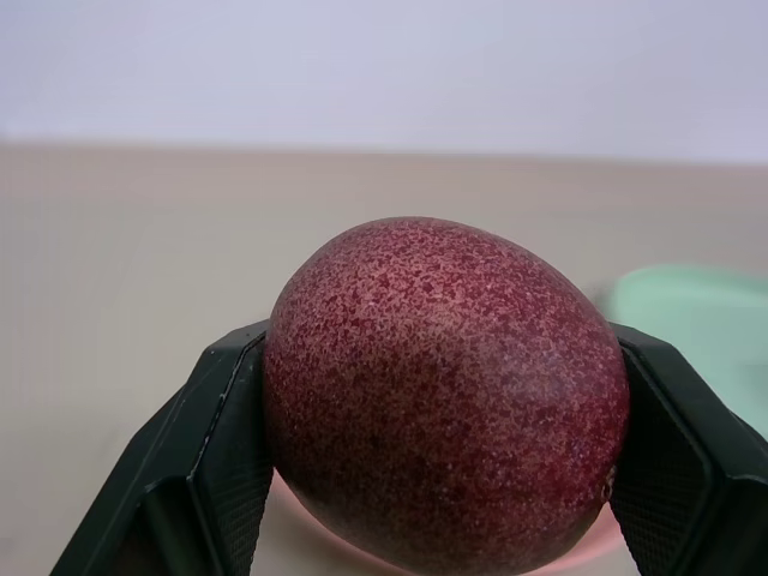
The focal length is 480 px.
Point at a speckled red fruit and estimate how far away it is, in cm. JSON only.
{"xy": [447, 393], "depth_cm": 6.3}
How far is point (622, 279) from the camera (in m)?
0.365
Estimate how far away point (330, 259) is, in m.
0.078
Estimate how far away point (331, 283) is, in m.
0.072
